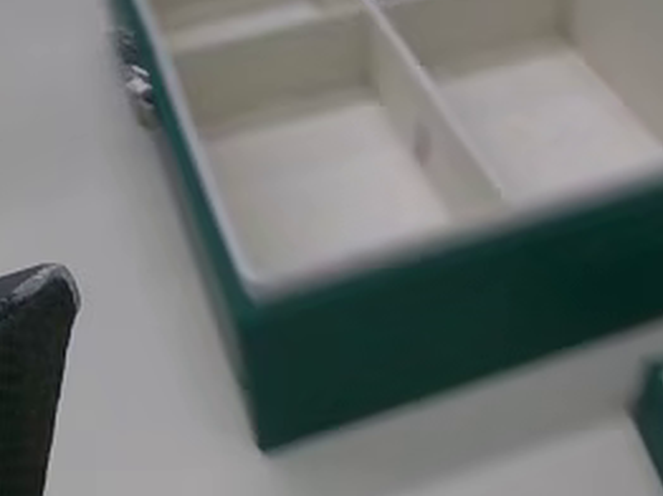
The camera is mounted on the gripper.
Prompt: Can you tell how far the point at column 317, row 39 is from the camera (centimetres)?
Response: 34.3

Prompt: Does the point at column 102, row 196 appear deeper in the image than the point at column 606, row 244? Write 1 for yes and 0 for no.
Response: 1

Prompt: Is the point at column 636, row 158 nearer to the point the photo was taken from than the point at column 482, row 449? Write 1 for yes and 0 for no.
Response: 0

